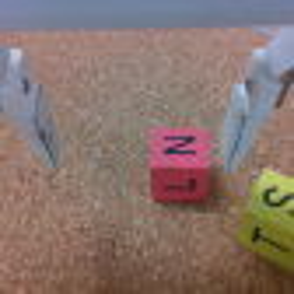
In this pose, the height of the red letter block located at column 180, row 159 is 3.5 cm.
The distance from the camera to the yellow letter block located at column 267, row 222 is 19.0 cm.
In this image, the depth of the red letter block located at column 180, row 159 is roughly 21.8 cm.
